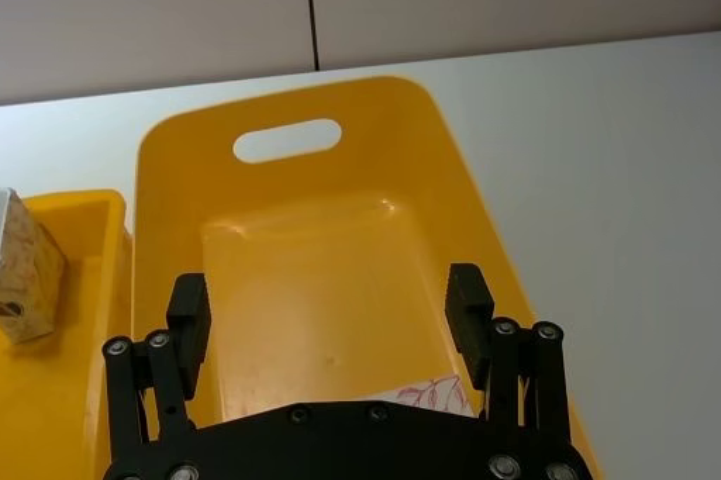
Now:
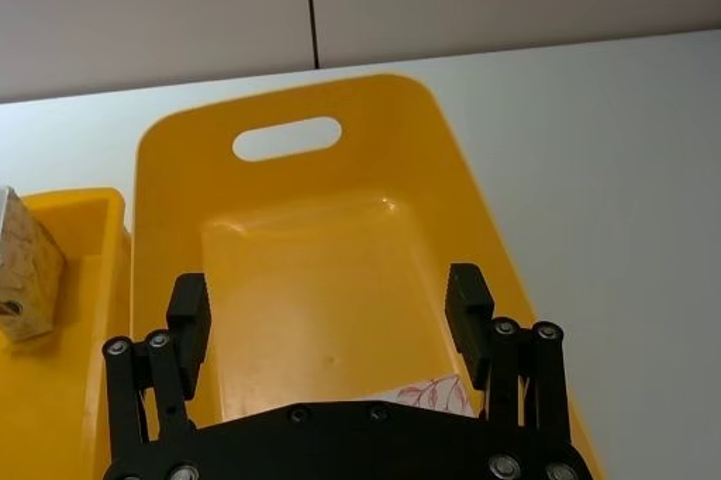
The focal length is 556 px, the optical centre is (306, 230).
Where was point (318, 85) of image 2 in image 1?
[319, 87]
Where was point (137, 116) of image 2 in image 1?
[138, 117]
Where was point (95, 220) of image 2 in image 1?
[96, 221]
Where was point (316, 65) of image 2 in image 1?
[316, 67]
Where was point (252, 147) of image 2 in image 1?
[253, 148]
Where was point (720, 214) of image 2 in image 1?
[720, 215]
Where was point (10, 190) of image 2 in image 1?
[12, 192]
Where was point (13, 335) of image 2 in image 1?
[14, 336]
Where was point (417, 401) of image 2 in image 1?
[417, 402]
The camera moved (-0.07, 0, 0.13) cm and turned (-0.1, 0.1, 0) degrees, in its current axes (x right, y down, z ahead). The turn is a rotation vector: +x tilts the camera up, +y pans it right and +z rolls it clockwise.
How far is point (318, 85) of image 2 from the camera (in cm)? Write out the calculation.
Same point in image 1: (319, 87)
Lens distortion: small
With the camera's turn undone = (319, 87) rotated by (0.1, -0.1, 0) degrees = (318, 86)
Shift in y = 86 - 85 = 1 px, too small to triangulate
Estimated depth ≈ 39.2 cm
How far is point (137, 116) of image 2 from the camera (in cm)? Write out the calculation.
Same point in image 1: (138, 117)
Lens distortion: small
With the camera's turn undone = (138, 117) rotated by (0.1, -0.1, 0) degrees = (137, 116)
Shift in x = 137 - 137 = 0 px, too small to triangulate
Estimated depth ≈ 56.2 cm
